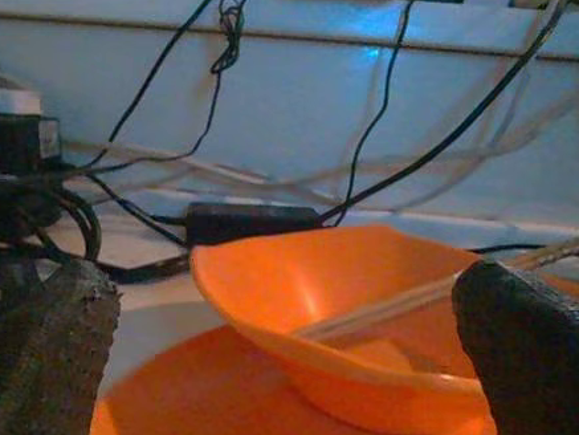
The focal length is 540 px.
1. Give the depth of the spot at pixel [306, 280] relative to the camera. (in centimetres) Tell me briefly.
Roughly 33cm from the viewpoint.
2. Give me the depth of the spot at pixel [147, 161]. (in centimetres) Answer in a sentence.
The depth is 54cm.
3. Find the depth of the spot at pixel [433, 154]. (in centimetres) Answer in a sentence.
I'd say 49cm.
